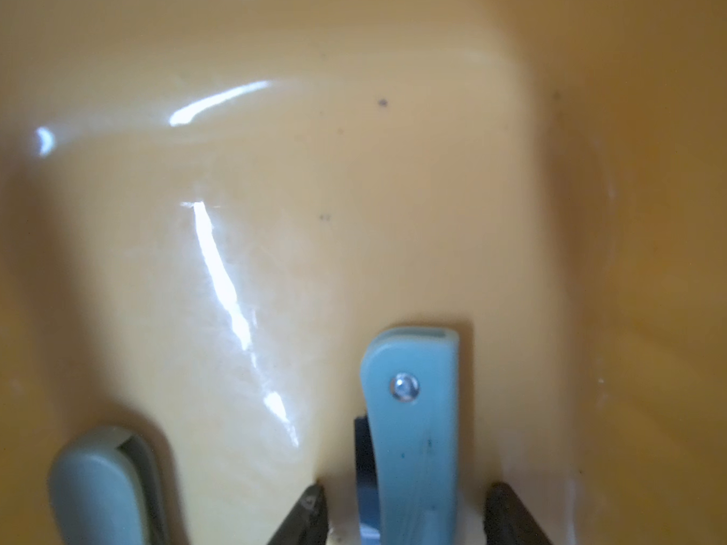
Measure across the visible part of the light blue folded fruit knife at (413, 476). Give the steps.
Physical size ≈ 1.8 cm
Edges: (376, 476), (457, 476)
Size in the image = 457 - 376 = 81 px
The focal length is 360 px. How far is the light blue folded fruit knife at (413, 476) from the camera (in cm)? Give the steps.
Distance = focal length × physical size / size in the image = 360 × 1.8 / 81 = 8.0 cm
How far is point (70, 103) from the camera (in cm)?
7.4
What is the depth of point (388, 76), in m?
0.07
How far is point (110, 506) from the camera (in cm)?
8.7
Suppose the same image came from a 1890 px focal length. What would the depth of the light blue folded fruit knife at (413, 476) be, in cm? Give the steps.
Distance = focal length × physical size / size in the image = 1890 × 1.8 / 81 = 42.0 cm
